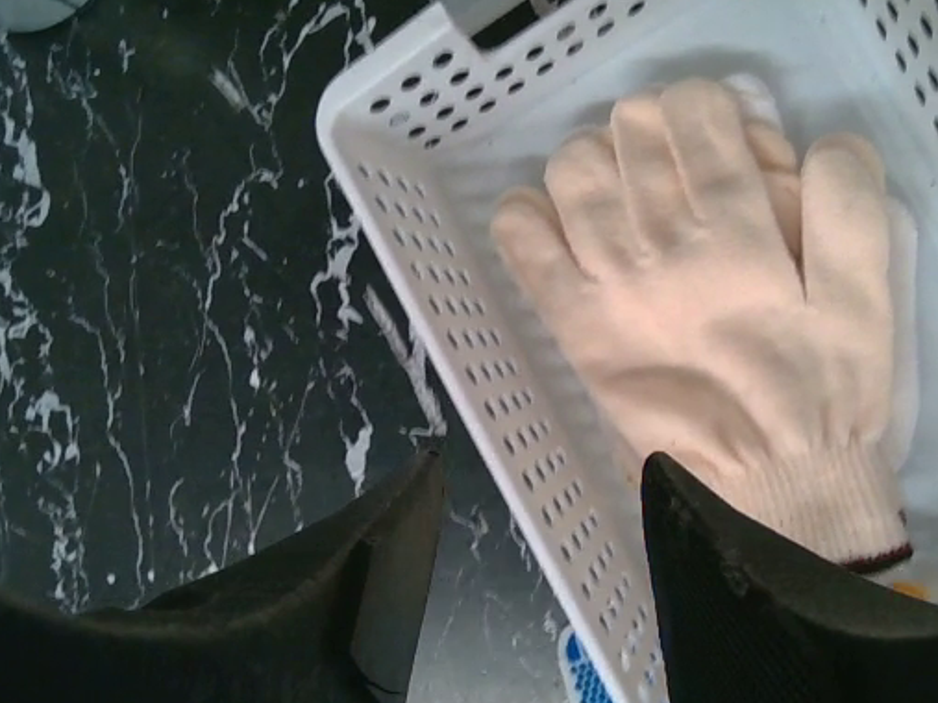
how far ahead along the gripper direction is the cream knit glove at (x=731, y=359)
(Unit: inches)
4.2
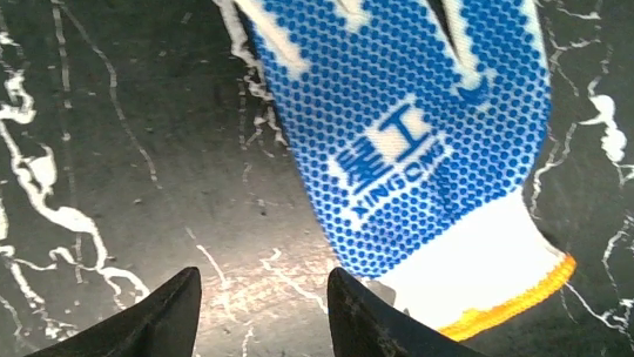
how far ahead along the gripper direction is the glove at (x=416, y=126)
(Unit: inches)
2.5
